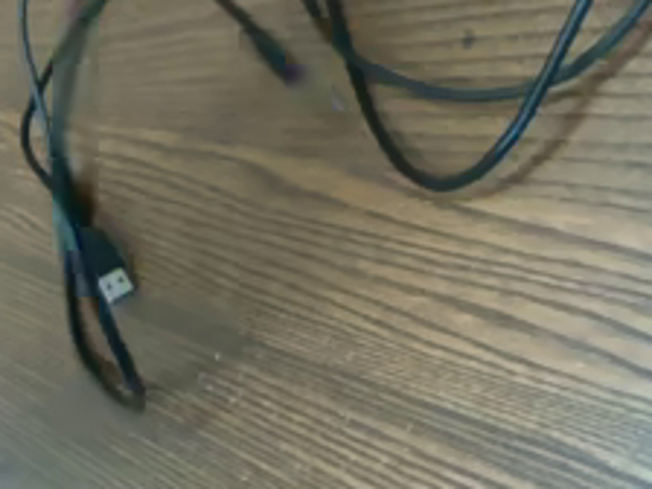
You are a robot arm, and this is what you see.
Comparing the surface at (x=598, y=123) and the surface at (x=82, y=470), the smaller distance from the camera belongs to the surface at (x=598, y=123).
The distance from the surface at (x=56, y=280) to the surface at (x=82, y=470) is 3.7 in.
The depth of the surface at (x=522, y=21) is 12.9 in.
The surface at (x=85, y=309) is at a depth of 17.2 in.
